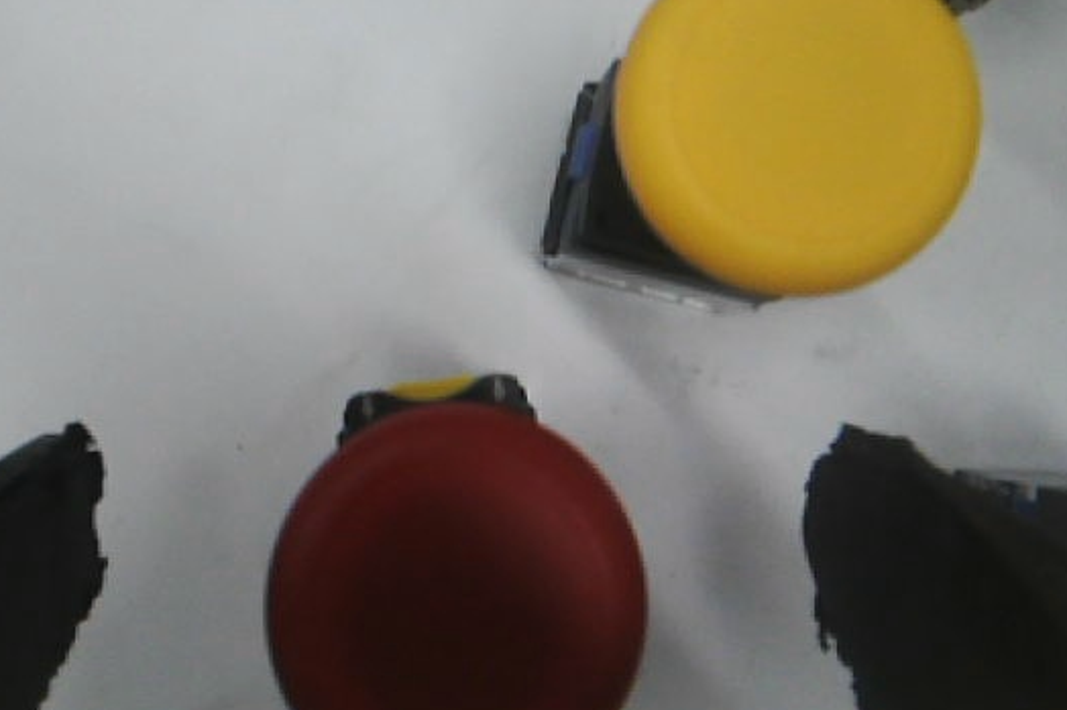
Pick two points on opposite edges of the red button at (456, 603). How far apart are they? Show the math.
Real span: about 3.7 cm
Edge pixels: (269, 603), (644, 603)
Span in pixels = 644 - 269 = 375 px
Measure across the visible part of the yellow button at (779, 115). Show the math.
Real span: about 3.8 cm
Edge pixels: (617, 143), (977, 83)
Span in pixels = sqrt((977 - 617)^2 + (143 - 83)^2) = 365 px
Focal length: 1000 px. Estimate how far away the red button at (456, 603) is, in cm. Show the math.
Depth = focal length * real span / span in pixels = 1000 * 3.7 / 375 = 9.9 cm
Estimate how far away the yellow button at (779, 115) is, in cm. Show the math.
Depth = focal length * real span / span in pixels = 1000 * 3.8 / 365 = 10.4 cm
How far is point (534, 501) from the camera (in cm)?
9.8
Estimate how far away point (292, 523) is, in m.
0.101
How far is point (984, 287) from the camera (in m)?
0.178
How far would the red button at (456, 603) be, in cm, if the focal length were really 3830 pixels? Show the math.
Depth = focal length * real span / span in pixels = 3830 * 3.7 / 375 = 37.8 cm
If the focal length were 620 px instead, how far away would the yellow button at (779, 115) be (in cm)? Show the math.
Depth = focal length * real span / span in pixels = 620 * 3.8 / 365 = 6.5 cm
